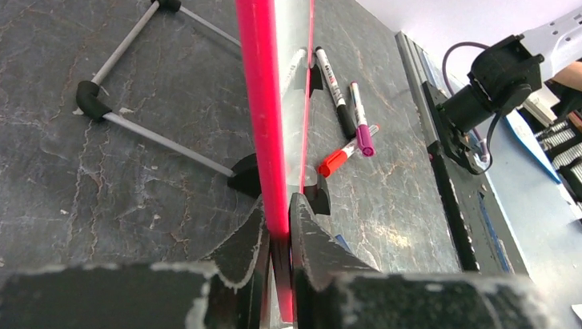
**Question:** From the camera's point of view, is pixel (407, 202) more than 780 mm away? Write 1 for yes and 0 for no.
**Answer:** 0

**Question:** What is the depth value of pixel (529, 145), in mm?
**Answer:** Close to 900 mm.

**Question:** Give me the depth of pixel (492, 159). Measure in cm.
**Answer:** It's roughly 60.8 cm from the lens.

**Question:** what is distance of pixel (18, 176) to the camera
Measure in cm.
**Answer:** Roughly 15.5 cm.

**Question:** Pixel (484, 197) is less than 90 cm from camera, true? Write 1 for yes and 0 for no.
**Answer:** 1

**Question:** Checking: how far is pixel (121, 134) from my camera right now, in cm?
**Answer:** Somewhere near 20.0 cm.

